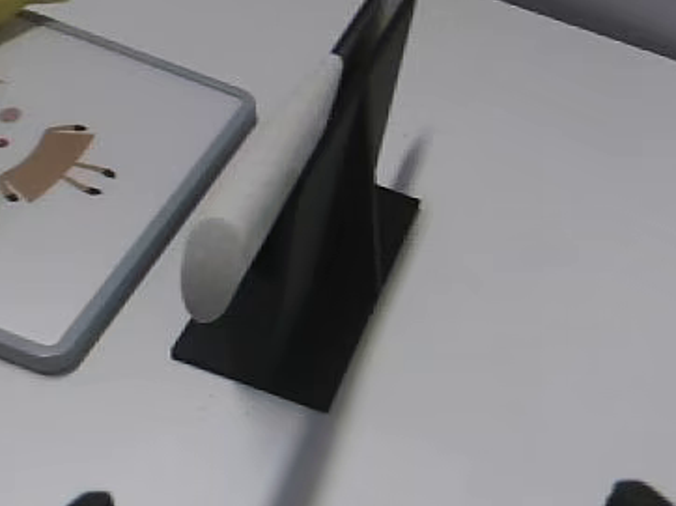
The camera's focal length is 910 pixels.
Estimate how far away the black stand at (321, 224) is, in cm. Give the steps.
True size ≈ 17.7 cm
Edge pixels: (248, 384), (404, 47)
Apparent size = √((404 - 248)² + (384 - 47)²) = 371 px
Distance = focal length × true size / apparent size = 910 × 17.7 / 371 = 43.4 cm
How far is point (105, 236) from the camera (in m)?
0.45
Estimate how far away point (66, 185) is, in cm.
46.5
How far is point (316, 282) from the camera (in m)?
0.43
